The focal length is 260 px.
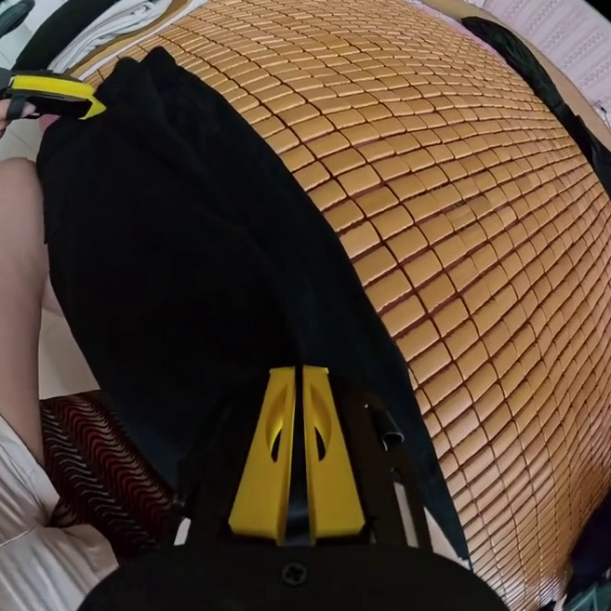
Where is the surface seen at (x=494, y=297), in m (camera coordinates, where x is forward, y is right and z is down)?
(0.258, 0.213, -0.021)

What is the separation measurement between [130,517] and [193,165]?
1.675 ft

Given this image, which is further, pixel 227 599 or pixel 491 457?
pixel 491 457

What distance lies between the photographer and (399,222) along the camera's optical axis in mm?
254

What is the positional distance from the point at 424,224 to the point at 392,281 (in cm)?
7.8

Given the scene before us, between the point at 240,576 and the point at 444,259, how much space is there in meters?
0.292

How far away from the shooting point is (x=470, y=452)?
219 mm

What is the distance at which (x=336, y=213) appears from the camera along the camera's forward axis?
0.248m

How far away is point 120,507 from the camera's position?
27.2 centimetres

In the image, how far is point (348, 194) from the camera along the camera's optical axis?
254mm

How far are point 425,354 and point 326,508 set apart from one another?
0.211m

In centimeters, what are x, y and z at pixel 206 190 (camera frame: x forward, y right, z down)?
(23.1, -9.0, -11.2)

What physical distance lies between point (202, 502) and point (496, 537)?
1.309 ft

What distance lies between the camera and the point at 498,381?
9.43 inches

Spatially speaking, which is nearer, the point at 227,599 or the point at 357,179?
the point at 227,599

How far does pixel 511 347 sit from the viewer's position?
0.249 metres

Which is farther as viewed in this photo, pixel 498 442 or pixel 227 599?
pixel 498 442

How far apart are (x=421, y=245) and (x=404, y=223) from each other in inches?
1.08

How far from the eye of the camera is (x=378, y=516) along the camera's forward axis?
0.049m

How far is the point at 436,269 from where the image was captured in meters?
0.250

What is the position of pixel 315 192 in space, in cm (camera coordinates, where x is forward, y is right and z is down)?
(25.0, 1.0, -11.1)
